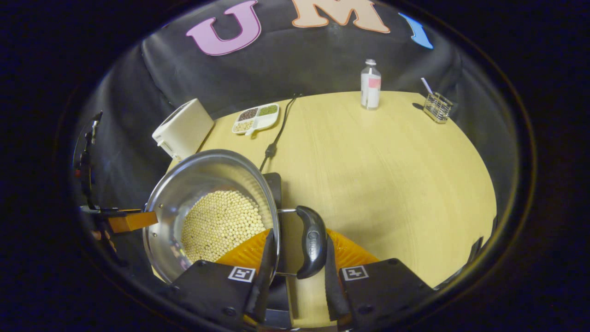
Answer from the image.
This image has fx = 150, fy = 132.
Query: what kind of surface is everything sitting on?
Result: a light wood table
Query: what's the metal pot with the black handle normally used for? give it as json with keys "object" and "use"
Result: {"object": "metal pot", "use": "cooking food"}
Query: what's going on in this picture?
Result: a gripper with orange fingers is at the handle of a metal pot full of small pale round pieces, with a bottle and a few other items further back and big colourful letters behind them.
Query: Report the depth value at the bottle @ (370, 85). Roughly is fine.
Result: 33 cm.
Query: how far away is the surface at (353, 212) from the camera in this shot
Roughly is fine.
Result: 25 cm.
